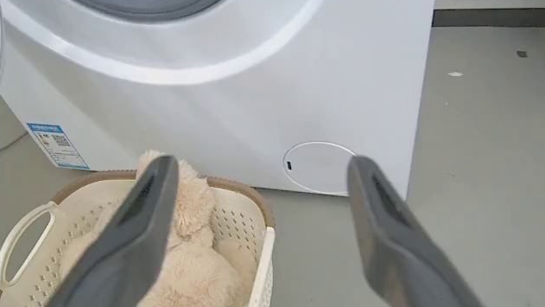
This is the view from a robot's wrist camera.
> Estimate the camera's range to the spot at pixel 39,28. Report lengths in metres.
0.527 metres
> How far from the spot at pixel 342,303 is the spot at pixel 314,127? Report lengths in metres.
0.228 metres
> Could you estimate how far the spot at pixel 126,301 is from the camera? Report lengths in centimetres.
7.5 centimetres
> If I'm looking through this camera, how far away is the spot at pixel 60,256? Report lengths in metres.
0.526 metres
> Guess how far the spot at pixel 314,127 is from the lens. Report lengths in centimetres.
53.0 centimetres
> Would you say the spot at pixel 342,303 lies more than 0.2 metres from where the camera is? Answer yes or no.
yes
